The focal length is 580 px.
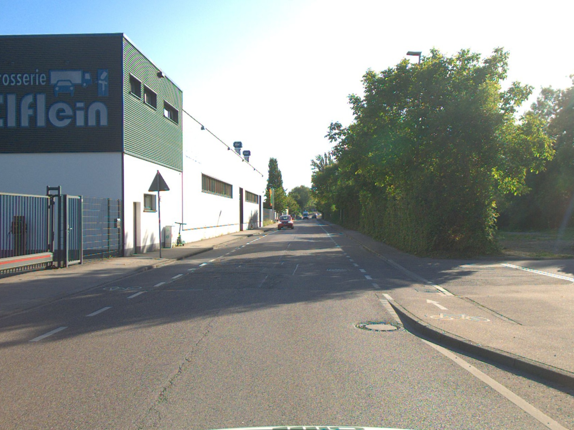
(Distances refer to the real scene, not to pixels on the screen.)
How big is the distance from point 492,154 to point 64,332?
17.8 meters

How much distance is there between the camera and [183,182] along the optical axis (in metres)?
32.5

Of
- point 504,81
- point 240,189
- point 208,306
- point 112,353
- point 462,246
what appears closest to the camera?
point 112,353

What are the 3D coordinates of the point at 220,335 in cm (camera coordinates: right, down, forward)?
(-87, 152, 766)

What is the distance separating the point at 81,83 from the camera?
73.2ft

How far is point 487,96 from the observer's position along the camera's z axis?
71.2 feet

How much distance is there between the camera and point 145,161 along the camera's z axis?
25120 millimetres

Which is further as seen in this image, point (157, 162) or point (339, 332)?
point (157, 162)

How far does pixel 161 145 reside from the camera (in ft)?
90.9

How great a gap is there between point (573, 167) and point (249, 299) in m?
59.3

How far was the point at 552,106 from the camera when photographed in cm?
7977

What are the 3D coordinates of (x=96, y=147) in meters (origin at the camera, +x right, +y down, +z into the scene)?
(-7.37, -2.50, 22.37)

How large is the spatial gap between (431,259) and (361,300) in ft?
37.5

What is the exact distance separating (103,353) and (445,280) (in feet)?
34.4

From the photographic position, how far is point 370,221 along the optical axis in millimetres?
45061

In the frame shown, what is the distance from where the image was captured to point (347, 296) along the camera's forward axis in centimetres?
1165

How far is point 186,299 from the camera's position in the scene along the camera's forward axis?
11.3 metres

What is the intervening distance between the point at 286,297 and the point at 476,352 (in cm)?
518

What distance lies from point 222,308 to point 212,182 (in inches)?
1324

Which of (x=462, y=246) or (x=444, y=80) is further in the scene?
(x=444, y=80)

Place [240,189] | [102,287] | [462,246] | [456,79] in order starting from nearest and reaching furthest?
[102,287] < [462,246] < [456,79] < [240,189]

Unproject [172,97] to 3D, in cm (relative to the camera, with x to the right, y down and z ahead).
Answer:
(-590, -575, 2977)

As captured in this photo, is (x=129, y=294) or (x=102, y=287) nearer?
(x=129, y=294)
